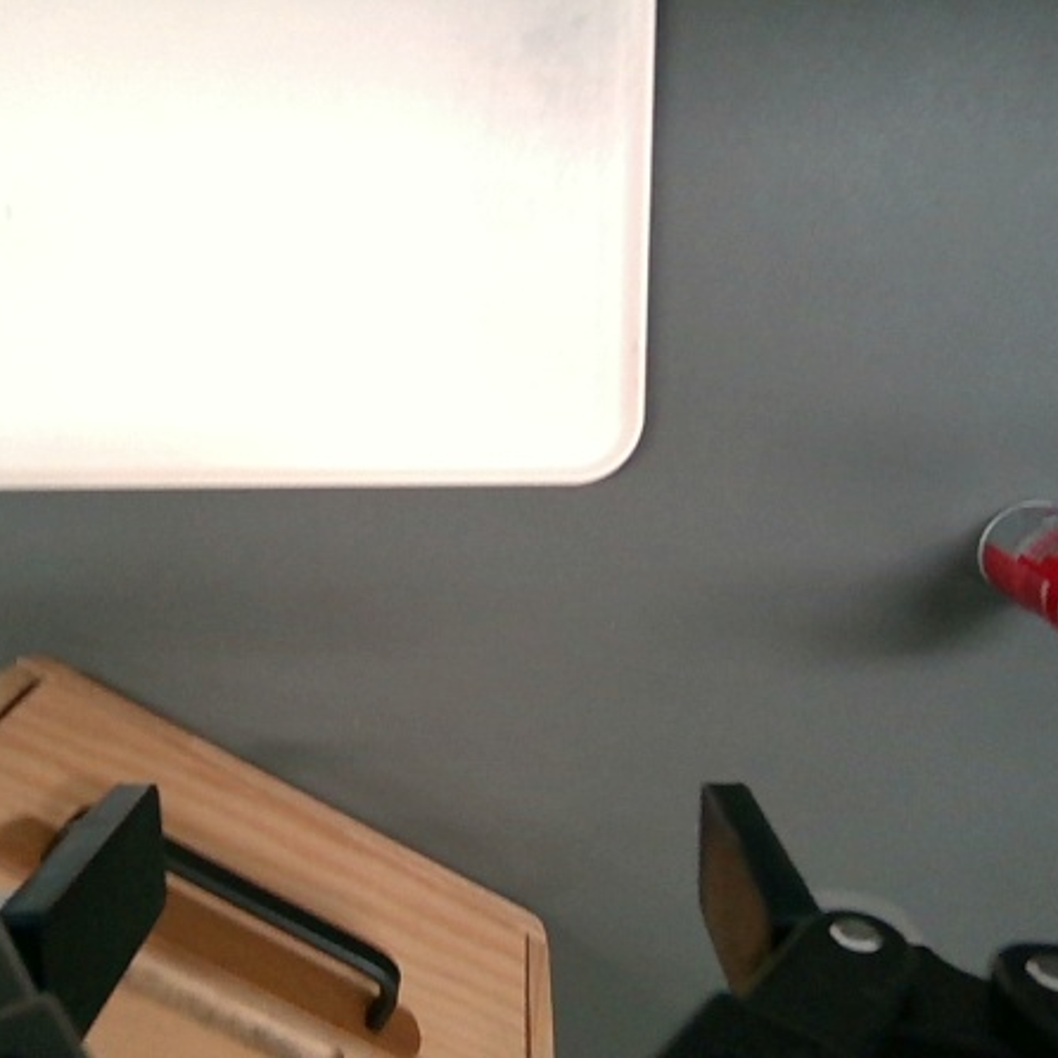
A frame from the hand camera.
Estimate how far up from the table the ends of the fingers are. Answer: ~0.32 m
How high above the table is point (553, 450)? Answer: ~0.00 m
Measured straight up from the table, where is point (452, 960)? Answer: ~0.07 m
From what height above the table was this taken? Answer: ~0.46 m
